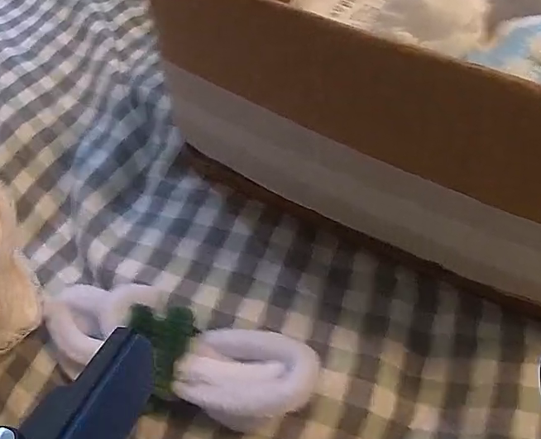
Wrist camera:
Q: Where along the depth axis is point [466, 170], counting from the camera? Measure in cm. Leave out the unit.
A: 14.2
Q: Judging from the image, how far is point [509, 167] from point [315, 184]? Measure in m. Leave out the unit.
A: 0.077
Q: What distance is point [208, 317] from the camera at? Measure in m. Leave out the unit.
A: 0.191
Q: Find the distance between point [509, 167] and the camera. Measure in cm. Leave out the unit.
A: 13.2
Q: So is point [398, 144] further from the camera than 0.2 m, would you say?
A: Nope.
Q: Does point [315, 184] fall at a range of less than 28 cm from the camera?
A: Yep.
